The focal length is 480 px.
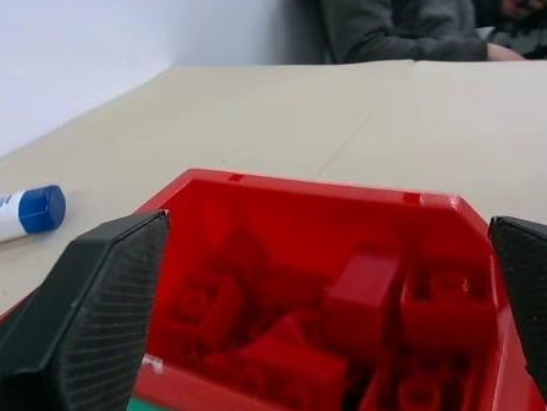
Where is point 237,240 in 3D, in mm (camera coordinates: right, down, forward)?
(-19, 19, 265)

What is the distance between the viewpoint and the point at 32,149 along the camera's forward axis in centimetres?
61.4

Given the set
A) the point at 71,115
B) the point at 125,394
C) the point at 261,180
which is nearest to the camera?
the point at 125,394

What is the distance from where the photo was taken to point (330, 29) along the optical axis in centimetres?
89.9

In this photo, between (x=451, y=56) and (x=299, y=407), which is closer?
(x=299, y=407)

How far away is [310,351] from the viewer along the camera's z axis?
20.5cm

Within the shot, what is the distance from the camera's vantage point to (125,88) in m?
0.69

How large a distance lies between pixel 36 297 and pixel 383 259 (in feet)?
0.56

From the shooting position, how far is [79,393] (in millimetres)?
65

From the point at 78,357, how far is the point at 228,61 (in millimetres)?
793

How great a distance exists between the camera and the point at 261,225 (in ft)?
0.84

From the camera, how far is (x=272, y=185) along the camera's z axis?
24.4 cm

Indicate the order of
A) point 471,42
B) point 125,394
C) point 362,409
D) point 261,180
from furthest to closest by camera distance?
point 471,42
point 261,180
point 362,409
point 125,394

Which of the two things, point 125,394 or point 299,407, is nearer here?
point 125,394

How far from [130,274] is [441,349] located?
154 millimetres

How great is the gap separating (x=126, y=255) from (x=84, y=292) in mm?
13

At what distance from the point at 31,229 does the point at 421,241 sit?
0.33 m

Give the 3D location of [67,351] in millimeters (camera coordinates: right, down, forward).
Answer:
(-26, 18, 62)

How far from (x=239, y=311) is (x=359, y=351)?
6.8cm

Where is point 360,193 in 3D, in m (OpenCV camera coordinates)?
(0.040, -0.005, 0.220)

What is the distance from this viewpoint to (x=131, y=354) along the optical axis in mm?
81

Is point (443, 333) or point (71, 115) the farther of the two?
point (71, 115)

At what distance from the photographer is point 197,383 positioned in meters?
0.15
